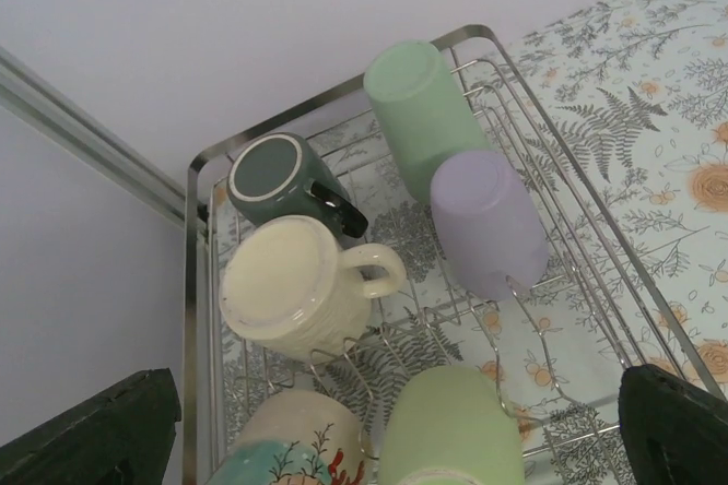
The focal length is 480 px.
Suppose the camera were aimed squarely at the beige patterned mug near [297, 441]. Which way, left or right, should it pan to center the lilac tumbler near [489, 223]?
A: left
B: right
B: right
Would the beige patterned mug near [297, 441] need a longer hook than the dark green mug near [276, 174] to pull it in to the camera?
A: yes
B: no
B: no
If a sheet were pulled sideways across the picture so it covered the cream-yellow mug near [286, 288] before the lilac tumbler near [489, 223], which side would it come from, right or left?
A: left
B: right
A: left
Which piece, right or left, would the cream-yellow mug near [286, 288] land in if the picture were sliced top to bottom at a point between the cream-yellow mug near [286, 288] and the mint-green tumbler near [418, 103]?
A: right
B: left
B: left
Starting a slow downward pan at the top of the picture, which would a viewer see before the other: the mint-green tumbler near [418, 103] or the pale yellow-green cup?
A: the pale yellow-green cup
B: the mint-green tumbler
B: the mint-green tumbler
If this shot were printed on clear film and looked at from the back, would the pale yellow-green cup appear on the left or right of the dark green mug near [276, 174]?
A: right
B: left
B: left
